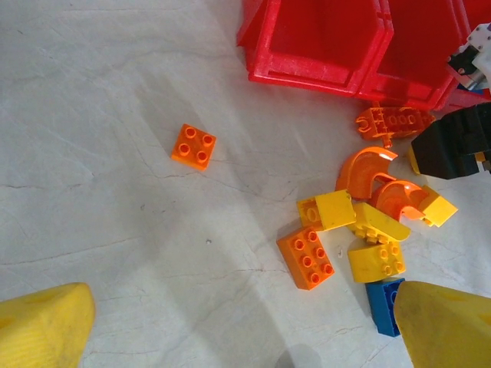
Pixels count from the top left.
Reading the picture downward from its upper edge, which comes last, the orange brick near (195, 145) or the blue brick near (382, 291)?
Answer: The blue brick
To correct an aim that landed on the blue brick near (382, 291) when the orange brick near (195, 145) was the target, which way in the image should it move, left or right?
Answer: Left
Rotate the picture 90 degrees anticlockwise: which edge, top or bottom, is the blue brick near (382, 291) now closer to?
Answer: Top
